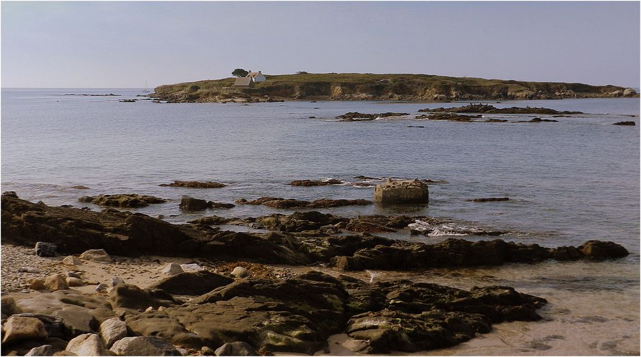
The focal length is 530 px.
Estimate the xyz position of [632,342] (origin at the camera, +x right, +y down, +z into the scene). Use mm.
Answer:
(6968, 3659, 11781)

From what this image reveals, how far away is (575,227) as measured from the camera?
22.3 meters

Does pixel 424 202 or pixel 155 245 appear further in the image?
pixel 424 202

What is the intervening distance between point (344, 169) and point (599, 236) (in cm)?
2030

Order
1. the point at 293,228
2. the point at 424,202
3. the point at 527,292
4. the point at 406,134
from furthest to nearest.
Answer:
the point at 406,134 > the point at 424,202 > the point at 293,228 > the point at 527,292

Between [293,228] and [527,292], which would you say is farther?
[293,228]

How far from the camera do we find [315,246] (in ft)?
58.9

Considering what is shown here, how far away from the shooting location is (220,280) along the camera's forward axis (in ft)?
44.3

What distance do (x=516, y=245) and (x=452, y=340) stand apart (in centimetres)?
792

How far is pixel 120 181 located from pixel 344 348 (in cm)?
2748

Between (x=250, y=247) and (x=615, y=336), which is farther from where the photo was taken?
(x=250, y=247)

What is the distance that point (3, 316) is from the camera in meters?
9.59

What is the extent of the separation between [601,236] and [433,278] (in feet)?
30.1

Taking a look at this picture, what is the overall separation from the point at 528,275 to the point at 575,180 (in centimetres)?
1954

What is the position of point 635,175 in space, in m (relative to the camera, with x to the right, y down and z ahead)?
(20.93, -0.21, 35.09)

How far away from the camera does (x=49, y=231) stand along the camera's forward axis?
52.6 ft

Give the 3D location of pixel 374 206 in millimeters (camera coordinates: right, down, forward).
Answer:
(2677, 1410, 26422)

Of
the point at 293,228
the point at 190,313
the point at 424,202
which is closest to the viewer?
the point at 190,313

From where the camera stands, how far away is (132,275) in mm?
14250

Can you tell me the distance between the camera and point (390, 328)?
11.2 metres

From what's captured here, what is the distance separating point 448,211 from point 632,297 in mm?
10811

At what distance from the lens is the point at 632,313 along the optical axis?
44.2 feet

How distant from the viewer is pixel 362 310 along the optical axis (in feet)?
40.4
